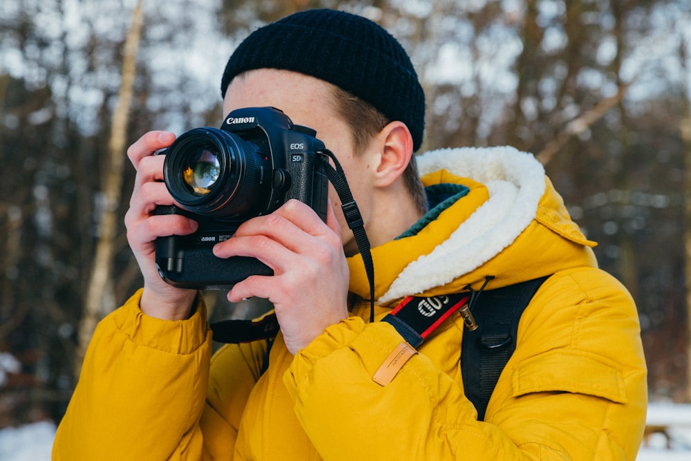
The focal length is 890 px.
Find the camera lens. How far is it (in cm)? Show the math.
Position in the image: (218, 174)
Opposite edges: (166, 156), (269, 192)
Size in pixels = sqrt((269 - 166)**2 + (192 - 156)**2) = 109 px
True size ~ 9.4 cm
Distance from the camera = focal length * true size / size in pixels = 890 * 9.4 / 109 = 76.8 cm
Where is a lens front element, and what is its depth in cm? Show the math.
Position in the image: (202, 171)
Opposite edges: (197, 194), (207, 146)
Size in pixels = sqrt((207 - 197)**2 + (194 - 146)**2) = 49 px
True size ~ 4.2 cm
Distance from the camera = focal length * true size / size in pixels = 890 * 4.2 / 49 = 76.3 cm
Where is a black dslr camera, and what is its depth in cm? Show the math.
Position in the image: (235, 190)
Opposite edges: (162, 276), (291, 122)
Size in pixels = sqrt((291 - 162)**2 + (276 - 122)**2) = 201 px
True size ~ 17.8 cm
Distance from the camera = focal length * true size / size in pixels = 890 * 17.8 / 201 = 78.8 cm
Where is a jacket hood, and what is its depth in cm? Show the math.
Position in the image: (480, 227)
Opposite edges: (352, 275), (561, 200)
Size in pixels = sqrt((561 - 352)**2 + (275 - 200)**2) = 222 px
True size ~ 21.8 cm
Distance from the camera = focal length * true size / size in pixels = 890 * 21.8 / 222 = 87.4 cm
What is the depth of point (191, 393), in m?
0.869
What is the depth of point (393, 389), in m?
0.709
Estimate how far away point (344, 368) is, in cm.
71.6
